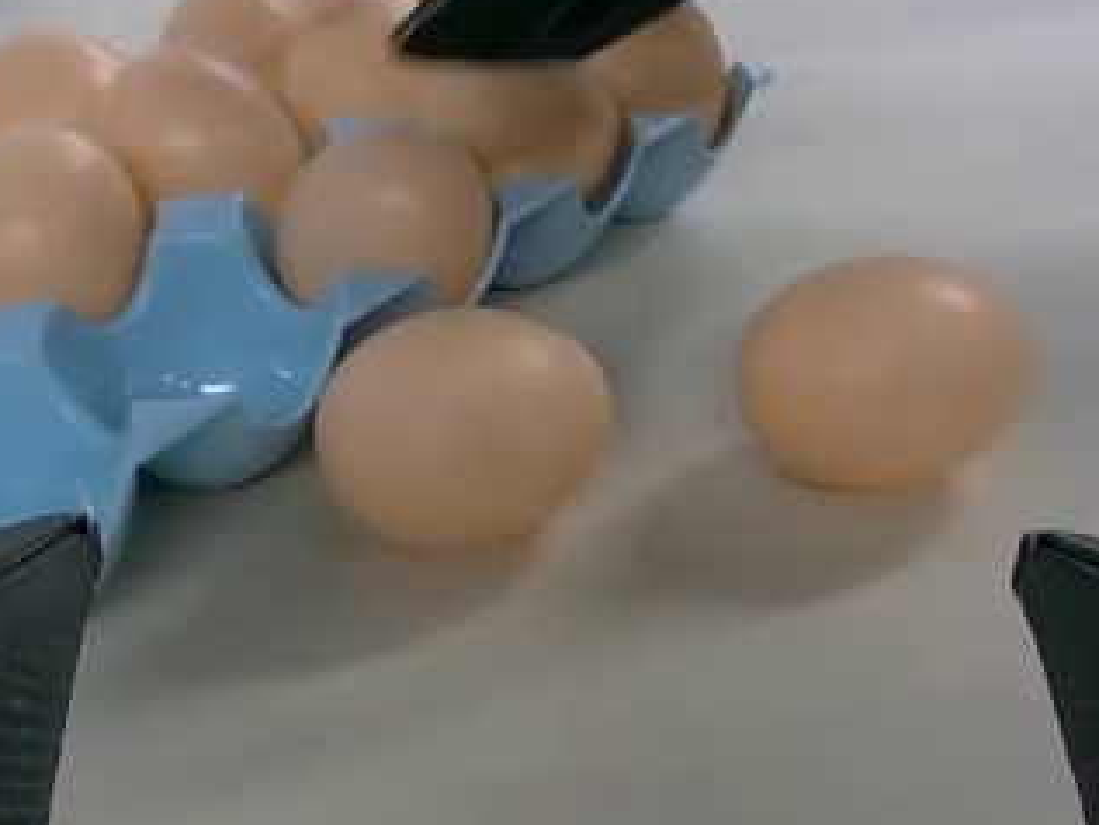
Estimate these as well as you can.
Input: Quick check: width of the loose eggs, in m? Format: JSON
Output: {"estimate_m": 0.048}
